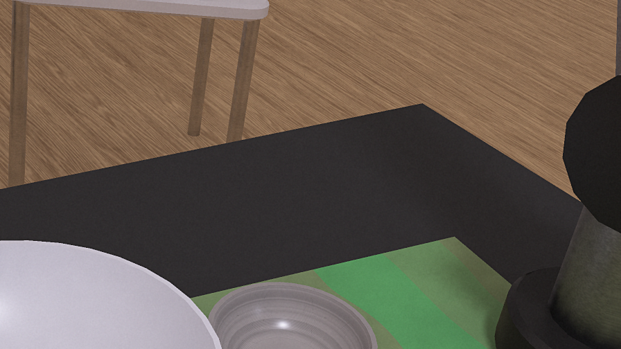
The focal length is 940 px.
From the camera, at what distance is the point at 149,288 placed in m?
0.493

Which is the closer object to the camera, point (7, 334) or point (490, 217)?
point (7, 334)

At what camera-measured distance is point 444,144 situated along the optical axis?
0.799m

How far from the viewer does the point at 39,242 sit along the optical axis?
0.502m

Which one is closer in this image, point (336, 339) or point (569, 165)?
point (569, 165)

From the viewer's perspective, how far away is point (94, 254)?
0.502 metres

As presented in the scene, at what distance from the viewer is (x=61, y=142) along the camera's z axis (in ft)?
6.575

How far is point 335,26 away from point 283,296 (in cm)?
243.4

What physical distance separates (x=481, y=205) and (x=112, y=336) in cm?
33.1

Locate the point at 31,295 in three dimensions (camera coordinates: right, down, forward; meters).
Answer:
(-0.147, 0.064, 0.498)

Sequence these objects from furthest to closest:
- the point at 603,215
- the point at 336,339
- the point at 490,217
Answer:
the point at 490,217 > the point at 336,339 > the point at 603,215

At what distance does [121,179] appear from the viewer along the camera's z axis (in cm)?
65.9

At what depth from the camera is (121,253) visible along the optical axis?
584 mm

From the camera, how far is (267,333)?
0.532 meters

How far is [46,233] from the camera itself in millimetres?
589

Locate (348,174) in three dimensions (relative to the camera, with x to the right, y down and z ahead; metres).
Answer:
(0.029, 0.000, 0.724)

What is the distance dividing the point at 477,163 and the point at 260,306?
1.011 ft

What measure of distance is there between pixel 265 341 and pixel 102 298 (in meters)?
0.094

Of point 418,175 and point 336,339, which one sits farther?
point 418,175

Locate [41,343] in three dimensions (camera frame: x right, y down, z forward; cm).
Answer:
(-14.0, 8.8, 48.9)

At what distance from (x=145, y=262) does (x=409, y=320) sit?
0.544ft

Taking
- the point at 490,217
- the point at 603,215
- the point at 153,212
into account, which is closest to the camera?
the point at 603,215

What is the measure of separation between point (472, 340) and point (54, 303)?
245 mm
